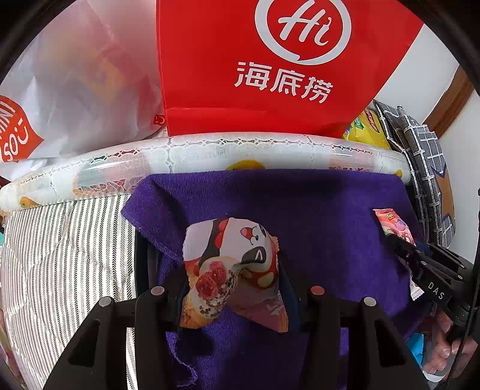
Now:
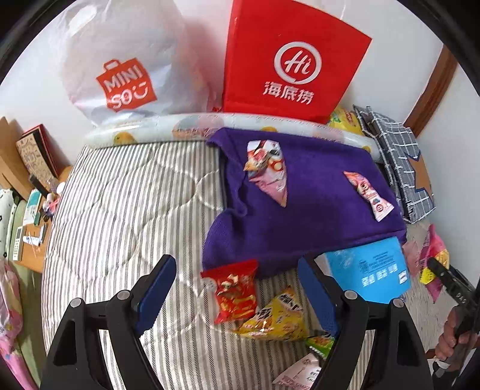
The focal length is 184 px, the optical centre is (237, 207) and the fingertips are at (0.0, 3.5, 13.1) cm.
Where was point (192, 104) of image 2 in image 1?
[106, 126]
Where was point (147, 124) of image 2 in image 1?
[42, 184]
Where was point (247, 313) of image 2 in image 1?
out of view
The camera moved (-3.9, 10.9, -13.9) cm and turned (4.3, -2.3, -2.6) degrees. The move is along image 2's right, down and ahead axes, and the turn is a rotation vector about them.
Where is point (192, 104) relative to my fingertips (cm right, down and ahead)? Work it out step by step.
In image 1: (106, 126)
Lens distortion: too large to triangulate
Estimated depth: about 27.5 cm
Right of the camera: about -7.7 cm
Down from the camera: about -17.9 cm
Offset = (right, down, depth) - fingertips = (-7.7, -17.9, 27.5) - (0.0, 3.5, 13.1) = (-7.7, -21.4, 14.4) cm
Would closing now pinch that exact spot? no
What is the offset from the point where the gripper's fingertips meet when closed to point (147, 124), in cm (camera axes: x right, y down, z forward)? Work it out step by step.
In image 1: (42, 184)
Lens distortion: too large to triangulate
Estimated depth: about 24.9 cm
Right of the camera: about -14.5 cm
Down from the camera: about -13.3 cm
Offset = (right, down, depth) - fingertips = (-14.5, -13.3, 24.9) - (0.0, 3.5, 13.1) = (-14.5, -16.8, 11.8) cm
Would closing now pinch that exact spot? no
